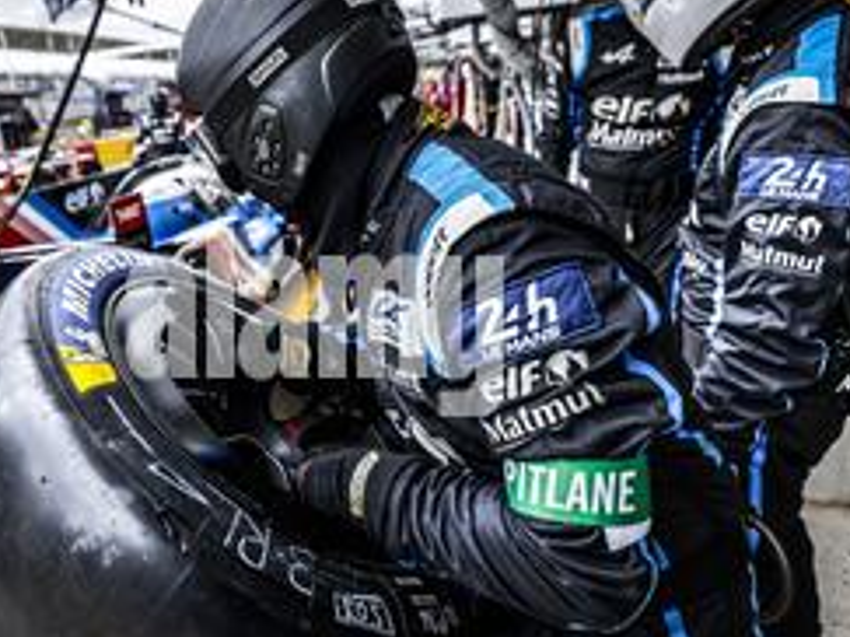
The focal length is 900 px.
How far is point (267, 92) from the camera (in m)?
0.983
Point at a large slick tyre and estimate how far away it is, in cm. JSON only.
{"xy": [141, 589], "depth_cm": 83.9}
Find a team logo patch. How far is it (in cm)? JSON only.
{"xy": [526, 320], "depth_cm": 82.0}
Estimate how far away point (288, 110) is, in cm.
97.3
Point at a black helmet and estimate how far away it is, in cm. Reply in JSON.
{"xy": [292, 57], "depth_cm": 96.8}
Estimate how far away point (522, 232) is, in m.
0.831
